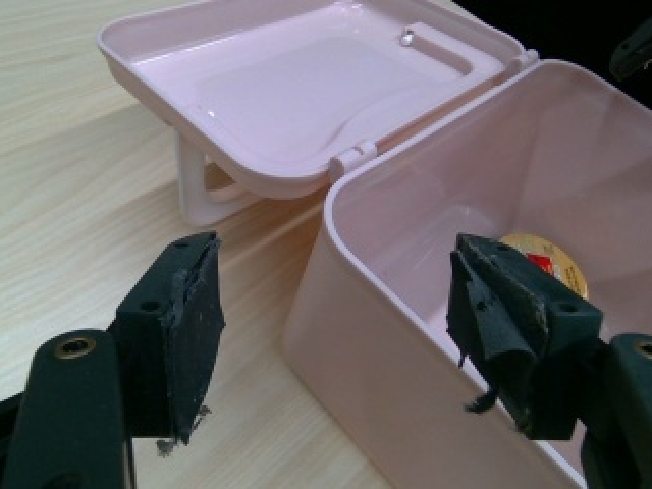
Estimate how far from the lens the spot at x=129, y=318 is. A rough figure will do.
Judging by eye, the spot at x=129, y=318 is 7 cm from the camera.

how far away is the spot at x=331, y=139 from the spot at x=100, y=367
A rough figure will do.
The spot at x=100, y=367 and the spot at x=331, y=139 sit about 18 cm from each other.

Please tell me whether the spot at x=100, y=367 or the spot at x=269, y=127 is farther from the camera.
Of the spot at x=100, y=367 and the spot at x=269, y=127, the more distant from the viewpoint is the spot at x=269, y=127.

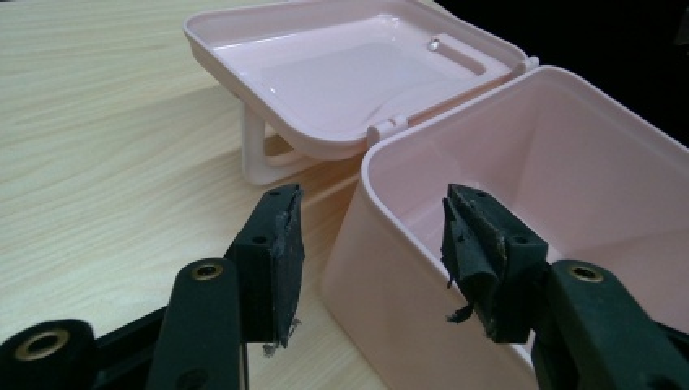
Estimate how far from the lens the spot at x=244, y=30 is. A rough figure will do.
Judging by eye, the spot at x=244, y=30 is 25 cm from the camera.

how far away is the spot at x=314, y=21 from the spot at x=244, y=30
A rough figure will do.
The spot at x=244, y=30 and the spot at x=314, y=21 sit about 7 cm from each other.

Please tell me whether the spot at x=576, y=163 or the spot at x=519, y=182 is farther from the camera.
Of the spot at x=576, y=163 and the spot at x=519, y=182, the more distant from the viewpoint is the spot at x=519, y=182.

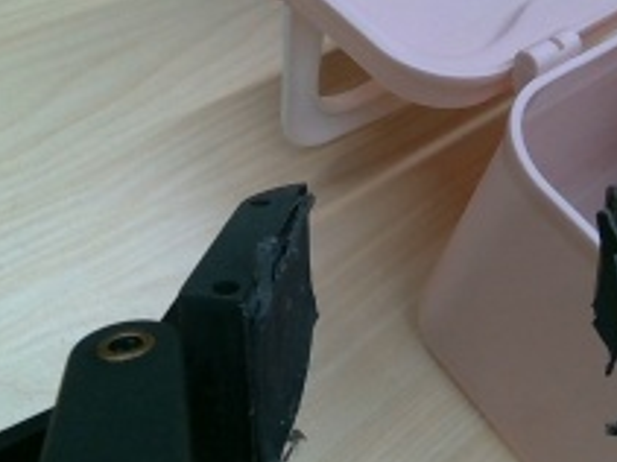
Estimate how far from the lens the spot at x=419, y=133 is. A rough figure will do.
Judging by eye, the spot at x=419, y=133 is 31 cm from the camera.

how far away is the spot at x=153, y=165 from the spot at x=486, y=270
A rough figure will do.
The spot at x=486, y=270 and the spot at x=153, y=165 sit about 16 cm from each other.

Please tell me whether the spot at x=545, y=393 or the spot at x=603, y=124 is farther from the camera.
Of the spot at x=545, y=393 and the spot at x=603, y=124, the more distant from the viewpoint is the spot at x=603, y=124.

